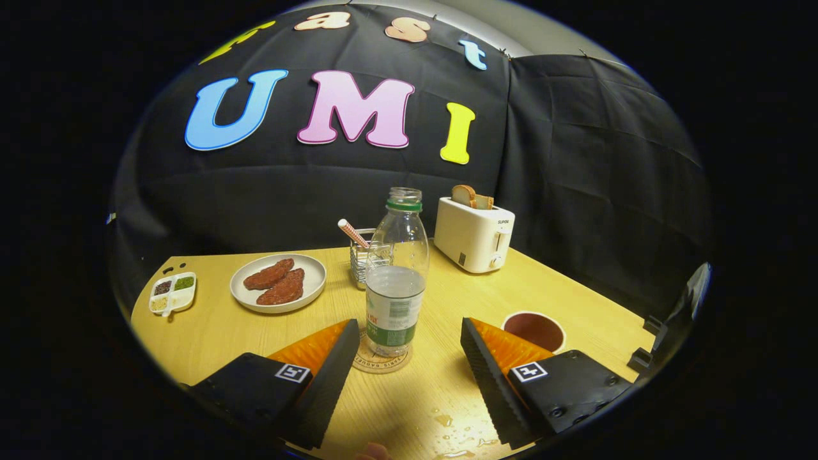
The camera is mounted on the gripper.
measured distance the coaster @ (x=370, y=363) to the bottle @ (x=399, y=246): 18 cm
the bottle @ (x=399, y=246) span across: 5 cm
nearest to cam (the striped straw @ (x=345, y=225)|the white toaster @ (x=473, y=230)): the striped straw
